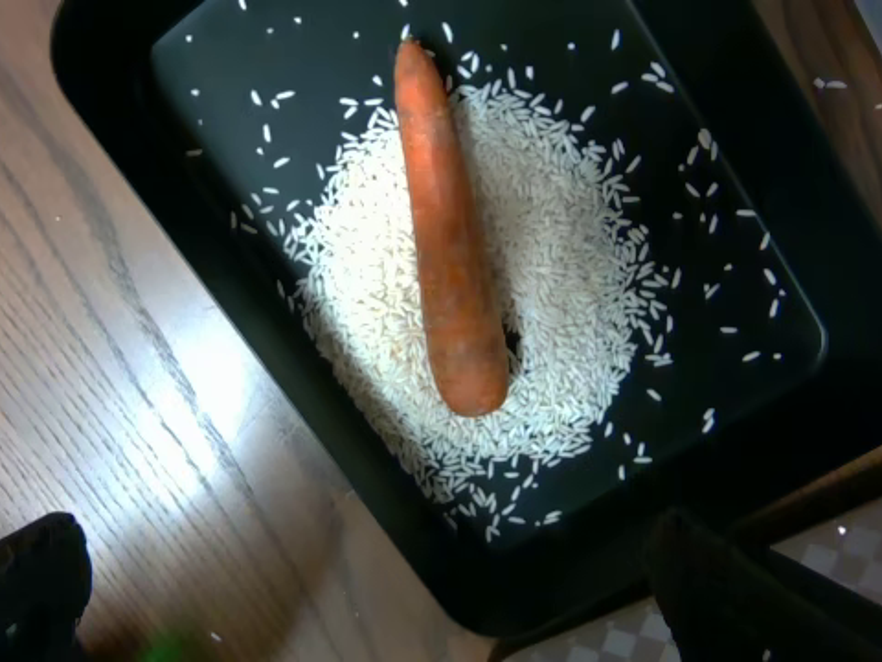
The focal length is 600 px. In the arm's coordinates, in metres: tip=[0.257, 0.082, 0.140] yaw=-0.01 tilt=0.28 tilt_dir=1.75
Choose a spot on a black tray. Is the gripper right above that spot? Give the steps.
Black tray: pixel (822, 403)
Going straight down, the gripper lands at: (380, 349)
Error right in the image ≈ 0.166 m
Error up in the image ≈ -0.014 m
Image right, in the arm's axes = (cos(yaw), sin(yaw)) = (cos(-0.01), sin(-0.01)) = (1.000, -0.010)
Image up, in the arm's axes = (-sin(yaw), cos(yaw)) = (0.010, 1.000)
Move = error right × image right + error up × image up = 0.166 × (1.000, -0.010) + (-0.014) × (0.010, 1.000) = (0.166, -0.016) m
Target = tip + move = (0.257, 0.082) + (0.166, -0.016) = (0.423, 0.066) m
Distance to move = √(0.166² + (-0.016)²) = 0.167 m
Lined up (within 0.02 m)? 0.167 ≥ 0.02, so no
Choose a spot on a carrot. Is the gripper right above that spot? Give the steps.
Carrot: pixel (462, 320)
Going straight down, the gripper lands at: (380, 349)
Error right in the image ≈ 0.029 m
Error up in the image ≈ 0.016 m
Image right, in the arm's axes = (cos(yaw), sin(yaw)) = (cos(-0.01), sin(-0.01)) = (1.000, -0.010)
Image up, in the arm's axes = (-sin(yaw), cos(yaw)) = (0.010, 1.000)
Move = error right × image right + error up × image up = 0.029 × (1.000, -0.010) + 0.016 × (0.010, 1.000) = (0.029, 0.016) m
Target = tip + move = (0.257, 0.082) + (0.029, 0.016) = (0.286, 0.098) m
Distance to move = √(0.029² + 0.016²) = 0.033 m
Lined up (within 0.02 m)? 0.033 ≥ 0.02, so no
